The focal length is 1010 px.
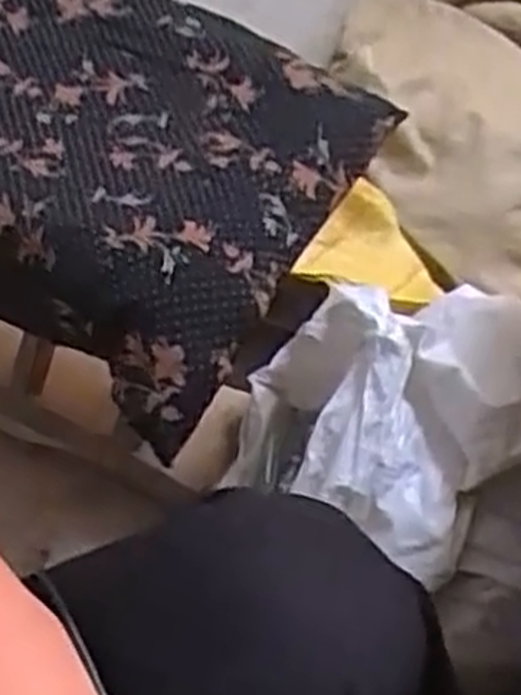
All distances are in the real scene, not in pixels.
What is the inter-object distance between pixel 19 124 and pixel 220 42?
17.0 centimetres

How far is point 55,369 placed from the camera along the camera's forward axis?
2.996 feet

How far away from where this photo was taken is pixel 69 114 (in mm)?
765

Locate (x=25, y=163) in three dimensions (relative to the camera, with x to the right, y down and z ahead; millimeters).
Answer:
(-166, -130, 724)

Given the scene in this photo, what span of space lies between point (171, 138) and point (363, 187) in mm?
330

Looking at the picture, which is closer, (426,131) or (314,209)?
(314,209)

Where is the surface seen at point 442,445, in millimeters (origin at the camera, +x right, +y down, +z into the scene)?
(138, 75, 771)

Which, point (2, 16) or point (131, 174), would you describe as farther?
point (2, 16)

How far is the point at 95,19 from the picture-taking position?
0.815 metres

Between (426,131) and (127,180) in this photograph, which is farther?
(426,131)

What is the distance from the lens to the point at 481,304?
2.869 ft

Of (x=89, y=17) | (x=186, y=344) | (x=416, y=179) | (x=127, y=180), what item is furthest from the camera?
(x=416, y=179)

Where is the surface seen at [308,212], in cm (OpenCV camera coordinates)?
(3.4, -9.6, 73.1)

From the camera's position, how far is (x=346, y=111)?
30.40 inches

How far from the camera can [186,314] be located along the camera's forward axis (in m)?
0.663

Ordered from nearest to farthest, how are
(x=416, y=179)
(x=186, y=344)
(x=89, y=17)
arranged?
(x=186, y=344) < (x=89, y=17) < (x=416, y=179)

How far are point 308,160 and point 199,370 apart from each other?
0.187m

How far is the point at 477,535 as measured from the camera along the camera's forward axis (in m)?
0.792

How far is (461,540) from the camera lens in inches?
30.13

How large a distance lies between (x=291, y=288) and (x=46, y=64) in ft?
1.008

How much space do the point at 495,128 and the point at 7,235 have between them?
0.595m

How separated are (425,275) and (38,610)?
0.710 metres

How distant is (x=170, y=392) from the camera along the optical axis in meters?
0.656
